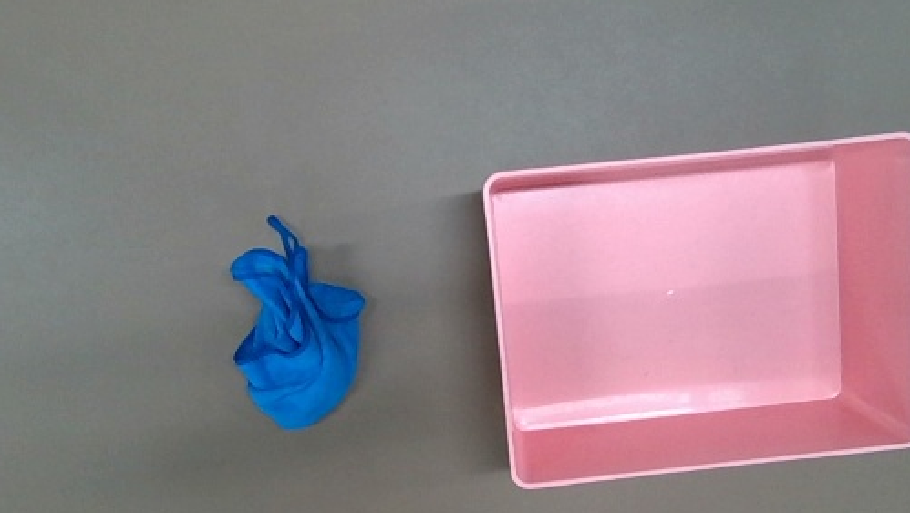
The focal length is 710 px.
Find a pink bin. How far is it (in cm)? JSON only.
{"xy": [710, 309], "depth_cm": 62.5}
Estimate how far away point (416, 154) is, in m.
0.600
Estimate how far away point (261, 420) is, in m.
0.634
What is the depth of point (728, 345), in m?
0.630
